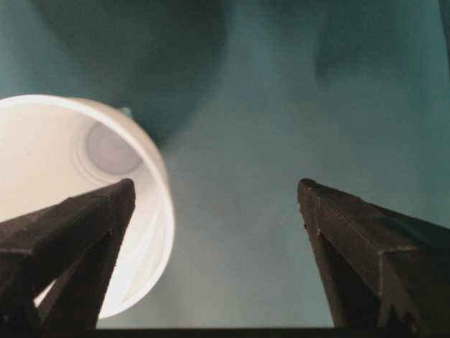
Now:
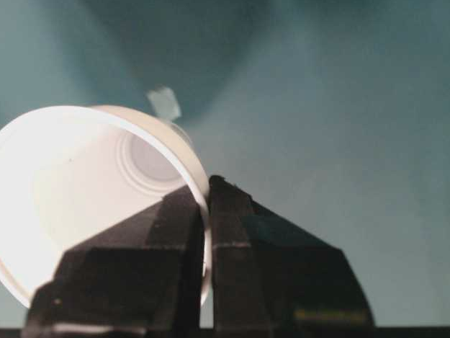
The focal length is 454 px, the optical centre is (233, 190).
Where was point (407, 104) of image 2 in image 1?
[381, 128]
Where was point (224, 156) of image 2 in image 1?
[185, 182]
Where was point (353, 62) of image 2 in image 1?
[324, 83]
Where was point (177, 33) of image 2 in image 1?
[134, 48]
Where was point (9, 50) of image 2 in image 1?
out of view
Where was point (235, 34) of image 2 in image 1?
[198, 51]
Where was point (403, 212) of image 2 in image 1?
hidden
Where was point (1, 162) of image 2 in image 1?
out of view
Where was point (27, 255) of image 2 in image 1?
out of view
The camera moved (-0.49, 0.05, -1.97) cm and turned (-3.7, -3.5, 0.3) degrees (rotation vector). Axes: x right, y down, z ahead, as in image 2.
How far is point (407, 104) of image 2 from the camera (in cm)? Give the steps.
Match in image 1: (381, 128)
Lens distortion: small
With the camera's turn undone = (381, 128) rotated by (3.7, 3.5, -0.3) degrees = (414, 95)
Shift in y = 95 - 104 = -9 px, too small to triangulate
Depth ≈ 22.1 cm
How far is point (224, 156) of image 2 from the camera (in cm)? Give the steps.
Match in image 1: (185, 182)
Lens distortion: small
With the camera's turn undone = (185, 182) rotated by (3.7, 3.5, -0.3) degrees = (213, 153)
Shift in x = 213 - 224 = -11 px
Pixels from centre = 213 - 233 = -20 px
Depth = (focal length × move right - pixels from centre × move ahead) / shift = (454 × (-0.49) - (-20) × (-1.97)) / (-11) = (-222.46 - 39.4) / (-11) = -261.86 / (-11) = 23.8 cm
